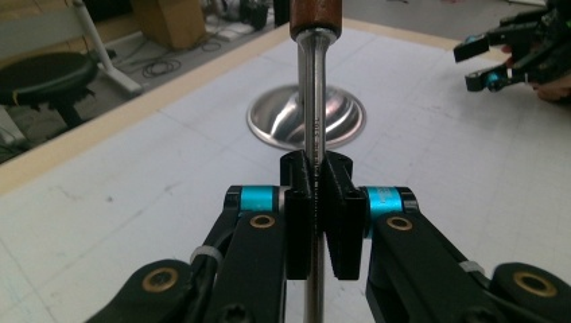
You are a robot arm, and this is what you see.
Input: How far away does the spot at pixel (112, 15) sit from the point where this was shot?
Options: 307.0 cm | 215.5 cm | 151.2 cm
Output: 215.5 cm
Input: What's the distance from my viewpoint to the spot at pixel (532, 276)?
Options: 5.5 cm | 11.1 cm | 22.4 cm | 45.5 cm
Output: 5.5 cm
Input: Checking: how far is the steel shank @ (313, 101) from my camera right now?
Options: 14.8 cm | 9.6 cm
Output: 9.6 cm
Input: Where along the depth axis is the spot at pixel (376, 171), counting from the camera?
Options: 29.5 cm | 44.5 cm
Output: 29.5 cm
